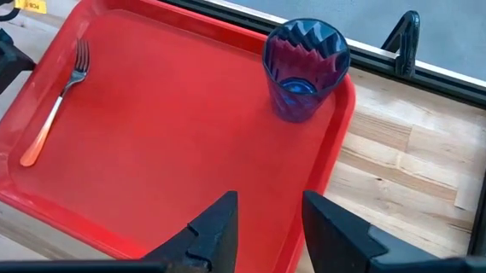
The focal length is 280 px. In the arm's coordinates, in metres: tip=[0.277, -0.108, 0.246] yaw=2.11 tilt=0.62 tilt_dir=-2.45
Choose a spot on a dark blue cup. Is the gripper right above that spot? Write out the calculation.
Dark blue cup: pixel (304, 69)
Where the gripper would land: (277, 219)
Offset right in the image: about 0.041 m
Offset up in the image: about 0.189 m
Image right, in the arm's axes = (cos(yaw), sin(yaw)) = (cos(2.11), sin(2.11)) = (-0.513, 0.858)
Image up, in the arm's axes = (-sin(yaw), cos(yaw)) = (-0.858, -0.513)
Move = offset right * image right + offset up * image up = 0.041 * (-0.513, 0.858) + 0.189 * (-0.858, -0.513) = (-0.183, -0.062) m
Target = tip + move = (0.277, -0.108) + (-0.183, -0.062) = (0.094, -0.170) m
Length of the move = sqrt((-0.183)^2 + (-0.062)^2) = 0.193 m
Lined up (within 0.02 m)? 0.193 >= 0.02, so no
